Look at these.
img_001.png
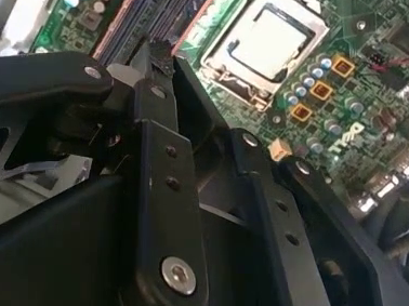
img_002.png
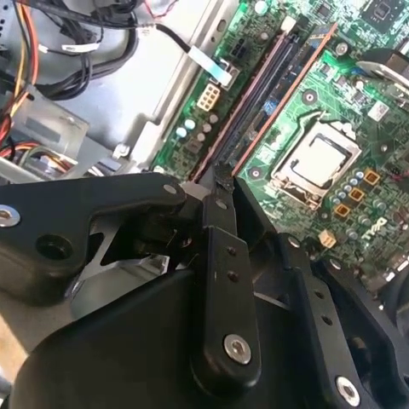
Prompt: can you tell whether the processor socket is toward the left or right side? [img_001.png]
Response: right

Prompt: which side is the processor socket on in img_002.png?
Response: right

